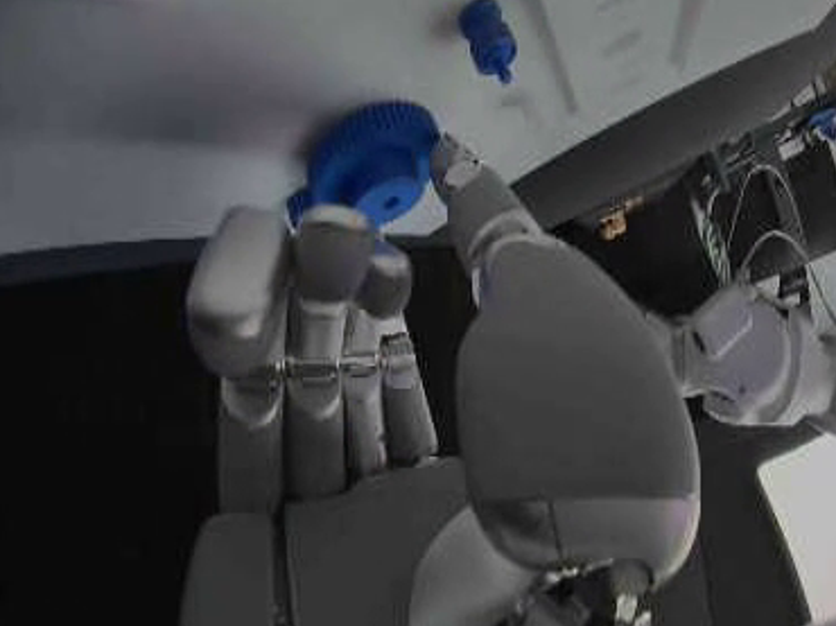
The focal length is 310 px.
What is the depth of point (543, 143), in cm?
19.6
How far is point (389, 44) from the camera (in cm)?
8.3
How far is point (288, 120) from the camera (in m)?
0.095
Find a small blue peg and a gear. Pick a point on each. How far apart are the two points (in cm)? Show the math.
Small blue peg: pixel (491, 32), depth ≈ 7.7 cm
Gear: pixel (373, 170), depth ≈ 11.5 cm
Gap in the image plane ≈ 4.7 cm
Depth gap = 11.5 - 7.7 = 3.8 cm
Straight-line distance = √(gap in the image plane² + depth gap²) = √(4.7² + 3.8²) = 6.0 cm
